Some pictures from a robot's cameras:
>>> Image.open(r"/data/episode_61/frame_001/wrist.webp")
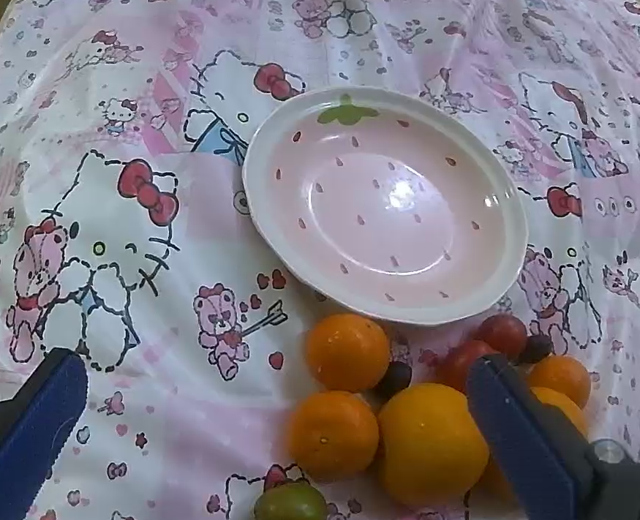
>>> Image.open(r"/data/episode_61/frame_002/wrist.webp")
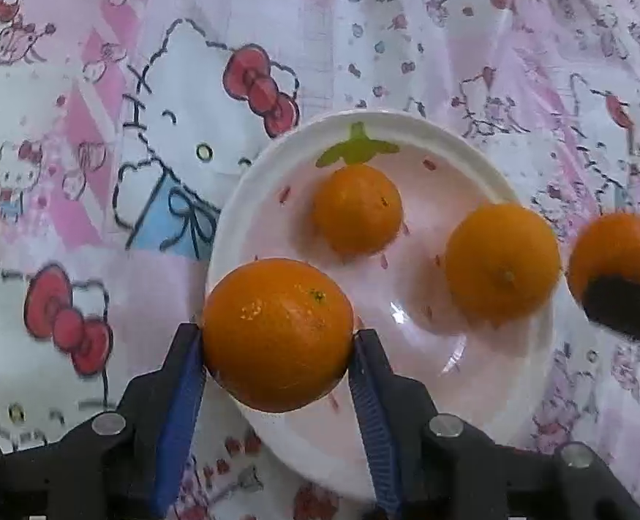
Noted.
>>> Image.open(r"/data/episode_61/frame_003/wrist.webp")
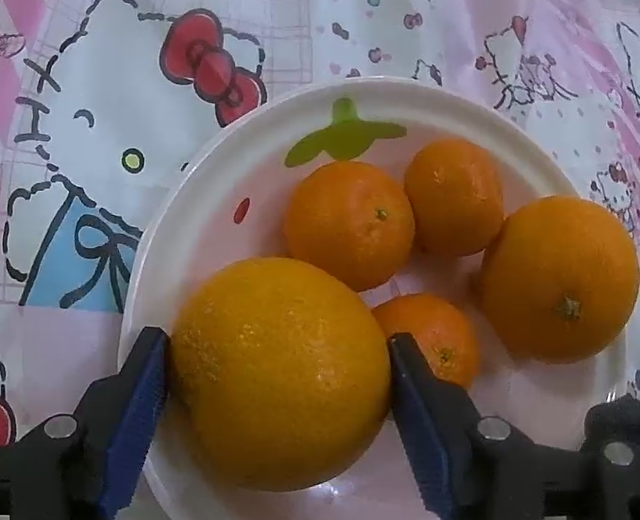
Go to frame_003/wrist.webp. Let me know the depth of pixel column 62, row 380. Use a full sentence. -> The camera sees pixel column 62, row 380 at a depth of 4.7 inches.
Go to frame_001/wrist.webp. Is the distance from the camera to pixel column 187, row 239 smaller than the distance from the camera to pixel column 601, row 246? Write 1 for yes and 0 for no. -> 1
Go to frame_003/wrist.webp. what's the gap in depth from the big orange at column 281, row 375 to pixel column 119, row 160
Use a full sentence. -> Compared with the big orange at column 281, row 375, pixel column 119, row 160 is farther from the lens by 2.0 inches.
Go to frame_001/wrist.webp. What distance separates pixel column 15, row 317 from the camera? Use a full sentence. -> The distance from the camera to pixel column 15, row 317 comes out to 7.9 inches.
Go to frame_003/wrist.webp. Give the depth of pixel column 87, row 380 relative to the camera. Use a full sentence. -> Measured from the camera, pixel column 87, row 380 is 4.8 inches away.
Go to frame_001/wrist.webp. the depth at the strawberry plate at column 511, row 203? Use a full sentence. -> By my estimate, the strawberry plate at column 511, row 203 is 12.2 inches from the camera.
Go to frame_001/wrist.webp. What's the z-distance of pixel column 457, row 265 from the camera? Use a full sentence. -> The camera depth at pixel column 457, row 265 is 11.7 inches.
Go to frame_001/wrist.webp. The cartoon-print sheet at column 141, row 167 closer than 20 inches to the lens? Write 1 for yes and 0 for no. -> 1
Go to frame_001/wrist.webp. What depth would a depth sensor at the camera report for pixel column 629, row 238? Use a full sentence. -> The camera depth at pixel column 629, row 238 is 13.7 inches.
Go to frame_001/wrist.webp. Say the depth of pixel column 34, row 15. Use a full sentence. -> Pixel column 34, row 15 has a depth from the camera of 12.1 inches.
